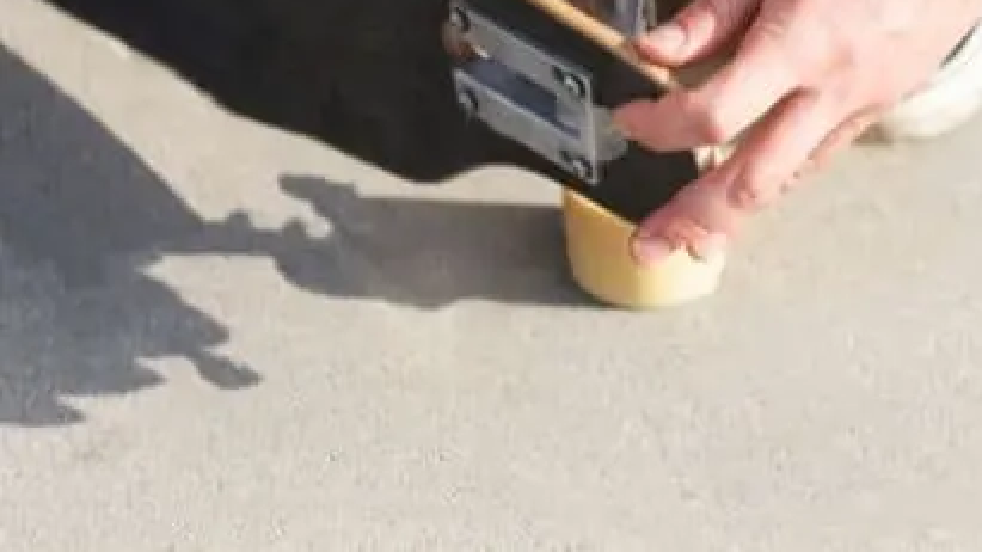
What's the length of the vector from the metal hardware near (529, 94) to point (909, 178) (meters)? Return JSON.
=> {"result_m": 0.22}
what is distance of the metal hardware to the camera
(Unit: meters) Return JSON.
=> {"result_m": 1.27}
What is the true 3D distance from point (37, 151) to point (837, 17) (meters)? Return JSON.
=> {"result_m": 0.43}
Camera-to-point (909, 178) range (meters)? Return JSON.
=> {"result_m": 1.43}
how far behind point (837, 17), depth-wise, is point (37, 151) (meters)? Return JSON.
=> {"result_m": 0.25}
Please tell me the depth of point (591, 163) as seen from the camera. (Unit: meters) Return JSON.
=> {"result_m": 1.27}
